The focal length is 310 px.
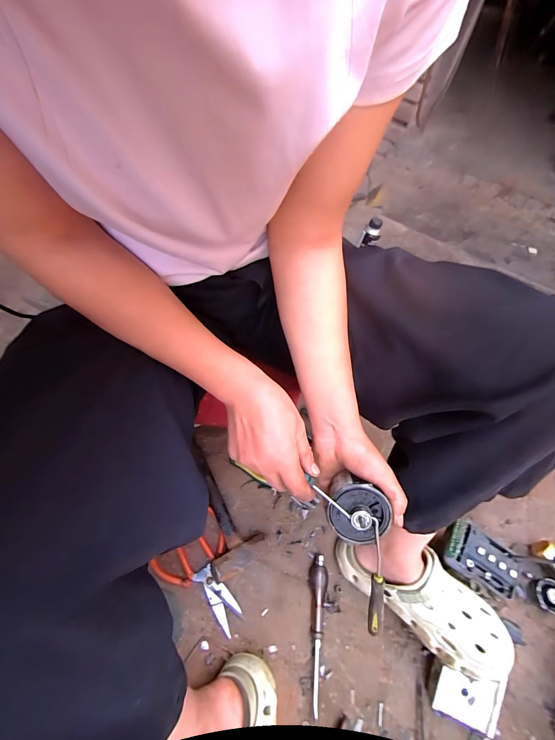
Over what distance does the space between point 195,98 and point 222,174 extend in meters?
0.04

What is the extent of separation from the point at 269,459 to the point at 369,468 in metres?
0.11

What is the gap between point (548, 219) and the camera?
1.23 metres

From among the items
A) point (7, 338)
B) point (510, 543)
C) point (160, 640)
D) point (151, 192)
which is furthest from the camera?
point (7, 338)

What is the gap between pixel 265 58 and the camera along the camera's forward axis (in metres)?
0.13

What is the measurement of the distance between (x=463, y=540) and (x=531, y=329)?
1.437 ft

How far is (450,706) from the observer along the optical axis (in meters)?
0.46

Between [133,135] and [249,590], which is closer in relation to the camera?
[133,135]

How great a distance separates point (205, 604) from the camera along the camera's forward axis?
19.98 inches

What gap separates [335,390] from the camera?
342 mm

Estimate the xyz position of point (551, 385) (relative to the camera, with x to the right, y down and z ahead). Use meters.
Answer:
(0.222, 0.013, 0.249)

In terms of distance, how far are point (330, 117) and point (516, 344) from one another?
0.23 metres

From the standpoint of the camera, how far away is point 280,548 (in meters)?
0.57

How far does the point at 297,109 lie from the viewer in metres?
0.15

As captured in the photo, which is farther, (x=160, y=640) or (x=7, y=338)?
(x=7, y=338)

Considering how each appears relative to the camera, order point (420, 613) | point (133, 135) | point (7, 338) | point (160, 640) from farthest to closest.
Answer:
point (7, 338), point (420, 613), point (160, 640), point (133, 135)

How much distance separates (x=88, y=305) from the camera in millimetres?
279

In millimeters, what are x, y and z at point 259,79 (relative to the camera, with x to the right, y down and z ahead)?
(-8, -127, 135)

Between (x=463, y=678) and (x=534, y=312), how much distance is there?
21.78 inches

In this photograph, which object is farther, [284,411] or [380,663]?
[380,663]

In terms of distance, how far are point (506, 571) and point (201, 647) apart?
1.676 ft

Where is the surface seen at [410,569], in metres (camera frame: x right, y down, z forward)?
(0.199, 0.299, 0.462)

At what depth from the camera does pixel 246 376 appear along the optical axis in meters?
0.32
